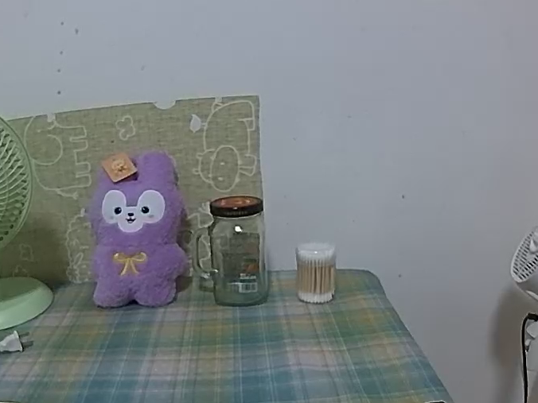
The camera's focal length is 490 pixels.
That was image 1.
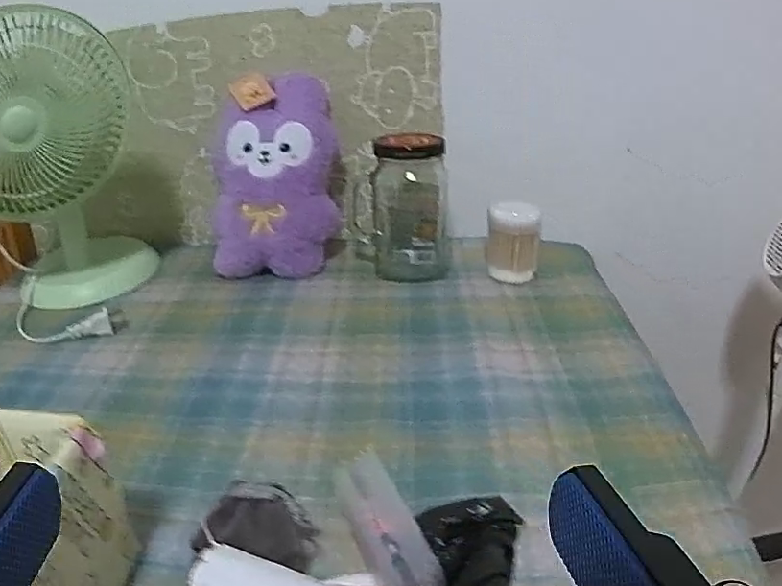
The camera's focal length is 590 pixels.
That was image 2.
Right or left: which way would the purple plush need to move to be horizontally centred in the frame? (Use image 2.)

right

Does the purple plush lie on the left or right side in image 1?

left

